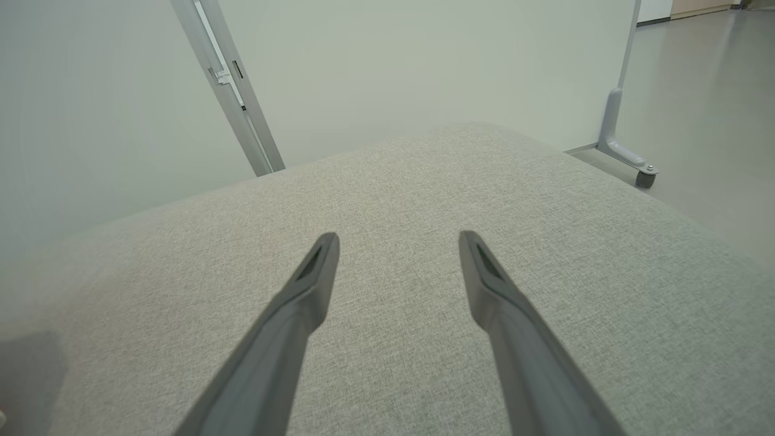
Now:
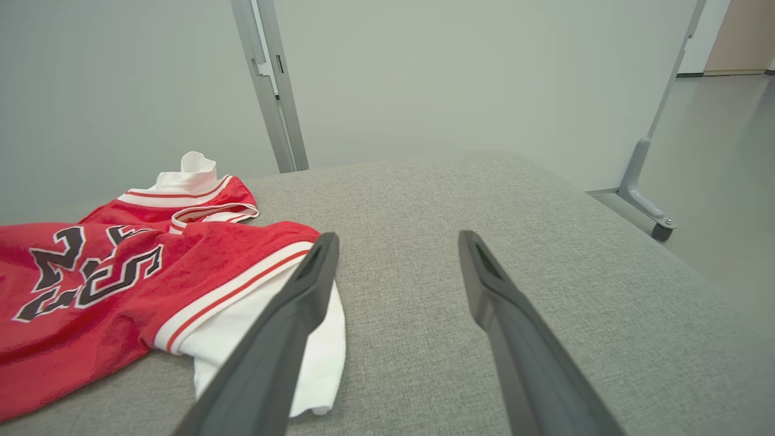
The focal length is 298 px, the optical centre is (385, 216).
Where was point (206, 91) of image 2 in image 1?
[168, 108]
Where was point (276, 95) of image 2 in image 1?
[240, 102]
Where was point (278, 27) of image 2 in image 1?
[229, 32]
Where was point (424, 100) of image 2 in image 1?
[389, 83]
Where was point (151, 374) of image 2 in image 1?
[137, 388]
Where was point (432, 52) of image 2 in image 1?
[389, 34]
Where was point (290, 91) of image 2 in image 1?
[254, 96]
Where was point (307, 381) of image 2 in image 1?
hidden
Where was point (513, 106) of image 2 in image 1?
[479, 76]
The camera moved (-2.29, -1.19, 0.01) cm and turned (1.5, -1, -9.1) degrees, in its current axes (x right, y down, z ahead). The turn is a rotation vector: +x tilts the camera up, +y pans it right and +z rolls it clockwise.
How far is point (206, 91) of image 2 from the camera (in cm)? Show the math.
Match in image 1: (168, 108)
Lens distortion: small
Without the rotation = (168, 108) rotated by (-1.5, 1, 9.1) degrees = (197, 86)
Parallax in x = 197 − 206 = -9 px, too small to triangulate
Estimated depth ≈ 63.4 cm
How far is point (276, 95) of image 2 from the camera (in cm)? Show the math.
Match in image 1: (240, 102)
Lens distortion: small
Without the rotation = (240, 102) rotated by (-1.5, 1, 9.1) degrees = (267, 91)
Parallax in x = 267 − 276 = -9 px, too small to triangulate
Estimated depth ≈ 67.8 cm
